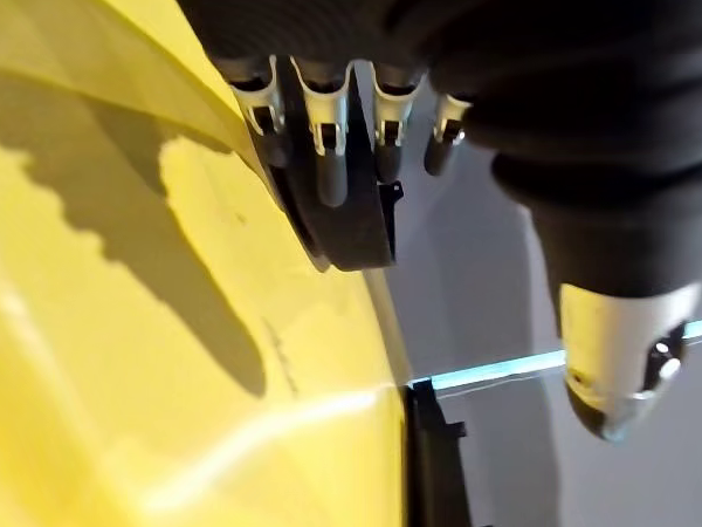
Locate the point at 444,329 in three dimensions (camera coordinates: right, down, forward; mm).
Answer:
(204, 145, 788)

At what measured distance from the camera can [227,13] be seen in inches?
2.27

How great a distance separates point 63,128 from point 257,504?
0.454 feet

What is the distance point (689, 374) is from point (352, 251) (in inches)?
38.82

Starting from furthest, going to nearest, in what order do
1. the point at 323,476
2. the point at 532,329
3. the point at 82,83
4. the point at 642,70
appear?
the point at 532,329 → the point at 323,476 → the point at 82,83 → the point at 642,70

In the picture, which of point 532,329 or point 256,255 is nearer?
point 256,255

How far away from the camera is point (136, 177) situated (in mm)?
132

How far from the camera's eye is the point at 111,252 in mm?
113

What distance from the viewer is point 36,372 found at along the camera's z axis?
83mm

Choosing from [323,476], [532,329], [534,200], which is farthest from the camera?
[532,329]

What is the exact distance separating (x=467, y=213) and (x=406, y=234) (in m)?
0.124

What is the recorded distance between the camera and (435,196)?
70.6 cm

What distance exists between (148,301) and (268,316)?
6.7cm

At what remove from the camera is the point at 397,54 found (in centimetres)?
5.7

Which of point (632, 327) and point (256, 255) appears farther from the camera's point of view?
point (256, 255)

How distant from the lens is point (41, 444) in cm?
7.9

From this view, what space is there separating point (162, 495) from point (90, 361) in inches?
1.63

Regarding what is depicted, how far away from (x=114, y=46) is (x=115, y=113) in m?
0.031

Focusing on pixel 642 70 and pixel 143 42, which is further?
pixel 143 42

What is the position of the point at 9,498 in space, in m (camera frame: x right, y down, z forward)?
(-0.067, 0.046, 0.070)

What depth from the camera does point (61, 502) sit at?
0.078 metres

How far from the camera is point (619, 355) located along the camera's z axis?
76mm

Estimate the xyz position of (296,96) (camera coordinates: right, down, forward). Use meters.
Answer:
(-0.018, -0.054, 0.123)
